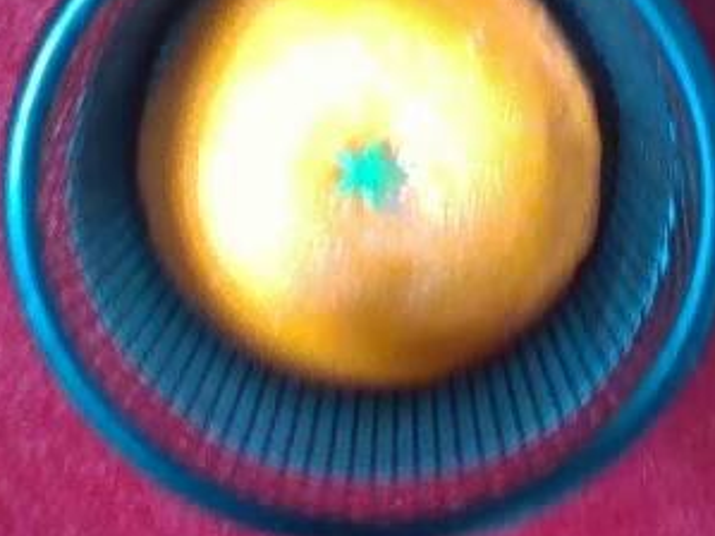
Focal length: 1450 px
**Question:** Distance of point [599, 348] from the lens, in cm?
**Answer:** 20

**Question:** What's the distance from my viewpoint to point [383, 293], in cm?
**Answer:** 21

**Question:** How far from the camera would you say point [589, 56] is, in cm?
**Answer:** 21

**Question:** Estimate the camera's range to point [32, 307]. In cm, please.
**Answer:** 19

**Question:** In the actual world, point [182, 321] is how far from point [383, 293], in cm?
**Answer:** 3

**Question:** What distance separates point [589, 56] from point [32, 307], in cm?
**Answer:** 9

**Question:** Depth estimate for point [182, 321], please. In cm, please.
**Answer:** 21

